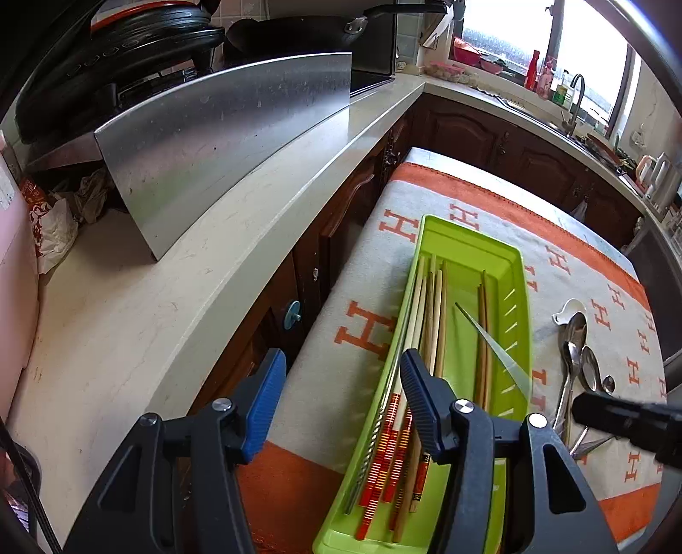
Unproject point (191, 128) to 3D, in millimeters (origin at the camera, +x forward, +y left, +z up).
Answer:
(117, 89, 96)

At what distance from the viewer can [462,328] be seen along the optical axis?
227mm

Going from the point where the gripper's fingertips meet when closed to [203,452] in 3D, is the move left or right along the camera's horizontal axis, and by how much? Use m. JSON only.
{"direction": "left", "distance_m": 0.037}

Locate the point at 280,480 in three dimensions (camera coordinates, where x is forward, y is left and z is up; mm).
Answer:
(148, 42, -138)

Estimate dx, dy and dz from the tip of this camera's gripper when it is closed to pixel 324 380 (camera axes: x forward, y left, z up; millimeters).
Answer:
(67, 11, -37)

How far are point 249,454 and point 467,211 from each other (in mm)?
392

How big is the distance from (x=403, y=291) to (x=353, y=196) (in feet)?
0.717

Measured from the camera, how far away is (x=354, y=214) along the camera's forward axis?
1.433ft

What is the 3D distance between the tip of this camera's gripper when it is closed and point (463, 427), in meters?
0.075

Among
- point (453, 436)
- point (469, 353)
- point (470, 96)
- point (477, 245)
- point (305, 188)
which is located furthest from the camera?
point (470, 96)

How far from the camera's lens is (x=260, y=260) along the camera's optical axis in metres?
0.156

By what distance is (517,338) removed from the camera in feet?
0.626

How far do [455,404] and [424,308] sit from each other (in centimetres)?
16.7

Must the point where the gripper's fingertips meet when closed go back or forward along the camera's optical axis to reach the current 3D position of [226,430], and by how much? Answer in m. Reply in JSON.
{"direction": "back", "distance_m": 0.061}

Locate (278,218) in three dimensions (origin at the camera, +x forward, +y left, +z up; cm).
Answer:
(15.9, 3.8, 4.5)

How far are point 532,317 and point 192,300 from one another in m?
0.321

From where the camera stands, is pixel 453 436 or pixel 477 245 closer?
pixel 453 436

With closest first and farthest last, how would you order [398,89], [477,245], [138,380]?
[138,380] < [477,245] < [398,89]

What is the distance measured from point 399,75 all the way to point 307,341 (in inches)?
36.88

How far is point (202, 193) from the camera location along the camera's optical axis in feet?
0.492

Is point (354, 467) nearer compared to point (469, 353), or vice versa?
point (354, 467)

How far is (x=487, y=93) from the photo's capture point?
0.774 meters

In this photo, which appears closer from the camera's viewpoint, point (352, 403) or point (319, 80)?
point (352, 403)

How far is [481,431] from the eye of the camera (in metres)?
0.061

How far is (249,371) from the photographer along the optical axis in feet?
0.823

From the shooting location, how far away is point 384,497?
141 mm

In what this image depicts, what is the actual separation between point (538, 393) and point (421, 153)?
464 millimetres
